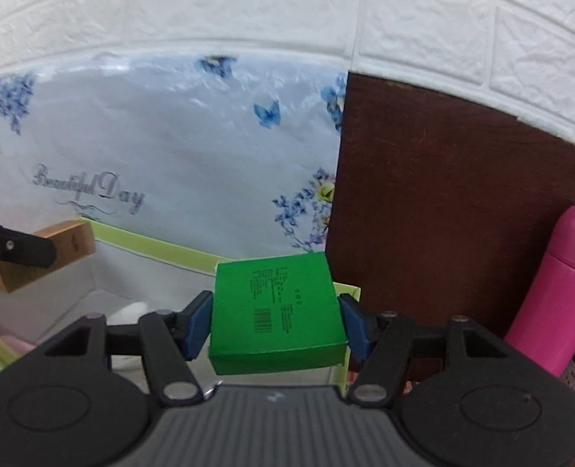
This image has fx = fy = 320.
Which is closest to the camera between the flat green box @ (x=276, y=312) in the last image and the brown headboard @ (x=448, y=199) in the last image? The flat green box
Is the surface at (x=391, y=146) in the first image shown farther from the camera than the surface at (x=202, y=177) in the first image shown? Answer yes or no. No
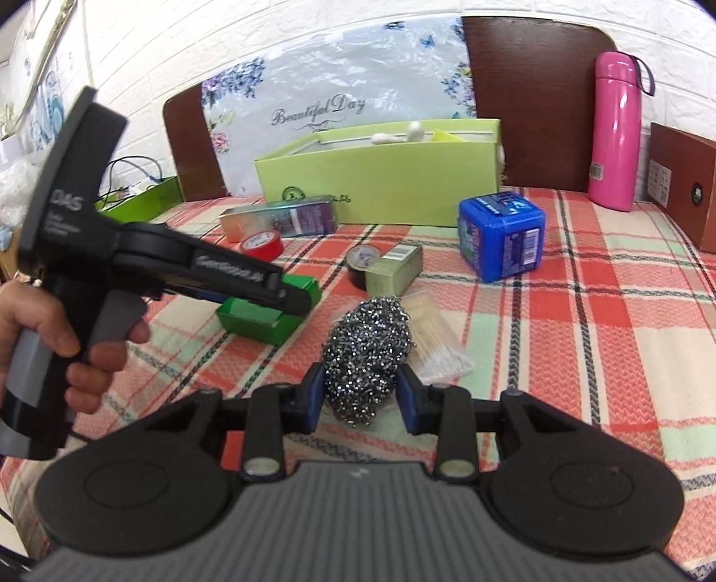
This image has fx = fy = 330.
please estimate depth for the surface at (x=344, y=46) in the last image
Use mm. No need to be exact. 387 mm
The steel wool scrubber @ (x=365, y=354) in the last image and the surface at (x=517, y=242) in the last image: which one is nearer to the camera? The steel wool scrubber @ (x=365, y=354) in the last image
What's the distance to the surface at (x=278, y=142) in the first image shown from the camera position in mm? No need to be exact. 214 mm
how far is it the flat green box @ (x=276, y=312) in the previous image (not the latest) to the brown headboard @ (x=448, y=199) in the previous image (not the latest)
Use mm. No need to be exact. 148 mm
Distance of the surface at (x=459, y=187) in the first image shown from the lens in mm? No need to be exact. 198 mm
